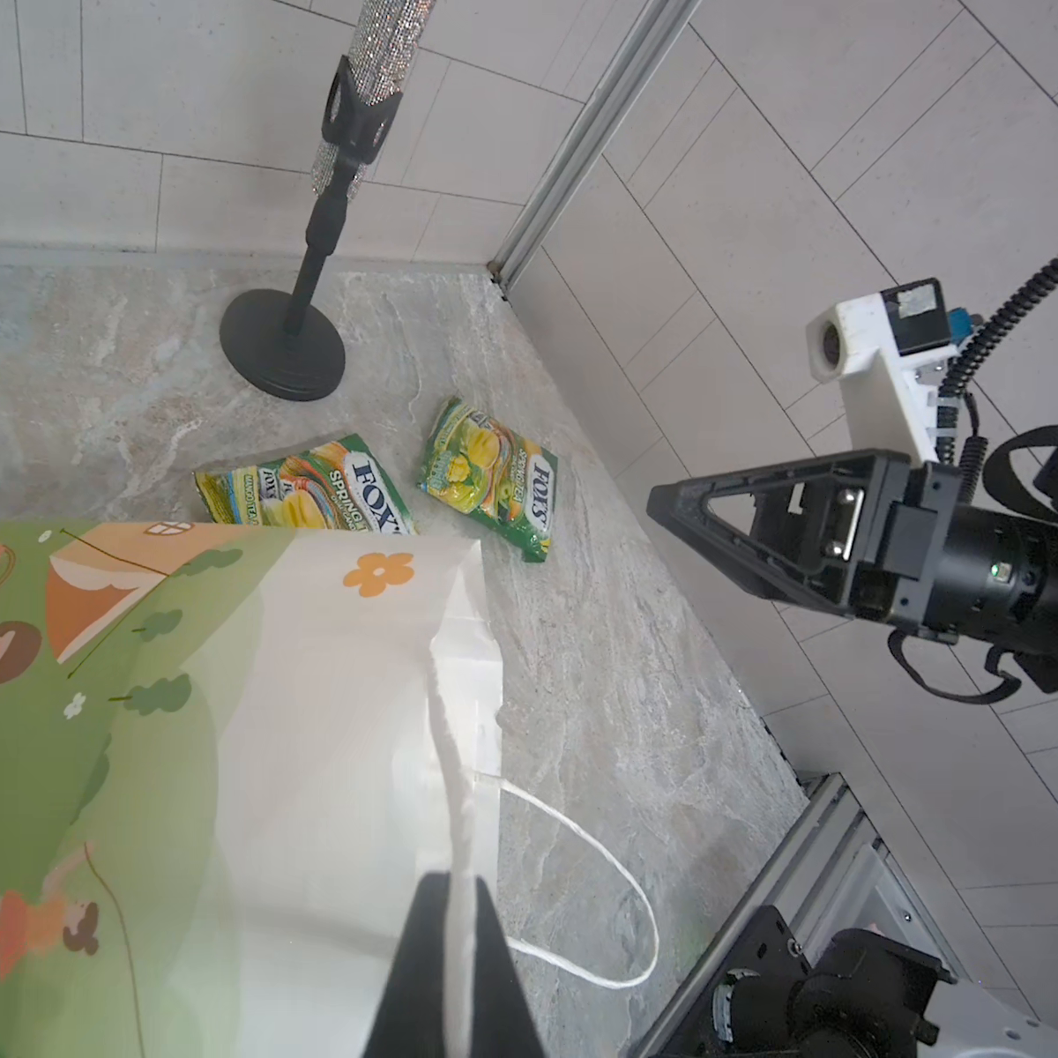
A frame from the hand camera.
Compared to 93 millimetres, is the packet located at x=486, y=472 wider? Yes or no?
Yes.
